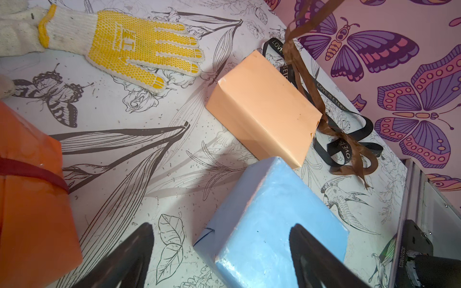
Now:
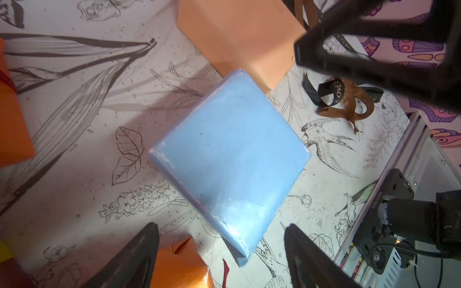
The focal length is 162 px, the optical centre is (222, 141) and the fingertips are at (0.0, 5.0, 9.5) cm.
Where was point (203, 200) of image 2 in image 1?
out of view
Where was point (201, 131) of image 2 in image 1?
[258, 229]
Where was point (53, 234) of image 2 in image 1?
out of view
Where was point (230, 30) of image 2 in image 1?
[260, 117]
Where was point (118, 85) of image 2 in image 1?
[159, 171]
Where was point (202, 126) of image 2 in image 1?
[258, 224]
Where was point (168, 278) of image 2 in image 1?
out of view
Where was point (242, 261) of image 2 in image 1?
out of view
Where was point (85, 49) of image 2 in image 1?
[129, 139]
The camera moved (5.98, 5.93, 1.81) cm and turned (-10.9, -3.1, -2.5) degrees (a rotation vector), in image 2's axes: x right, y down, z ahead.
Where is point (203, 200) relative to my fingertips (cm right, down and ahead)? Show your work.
Match in image 1: out of view, so can't triangulate
Depth ≈ 14.2 cm
Right of the camera ≈ -1.7 cm
Down from the camera ≈ 4.9 cm
From the fingertips = (right, down, depth) − fingertips = (-1.7, 4.9, 14.2) − (0.0, 5.0, 9.5) = (-1.7, -0.1, 4.7) cm
Between the fingers? no
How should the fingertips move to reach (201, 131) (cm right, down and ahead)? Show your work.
Match in image 1: (258, 229)
Lens distortion: small, but non-square pixels can throw off triangulation
Depth ≈ 15.2 cm
Right of the camera = (x − centre x) × depth / focal length = (201 − 222) × 15.2 / 162 = -2.0 cm
Down from the camera = (y − centre y) × depth / focal length = (131 − 141) × 15.2 / 162 = -0.9 cm
From the fingertips = (right, down, depth) − fingertips = (-2.0, -0.9, 15.2) − (0.0, 5.0, 9.5) = (-2.0, -5.9, 5.7) cm
Between the fingers? no
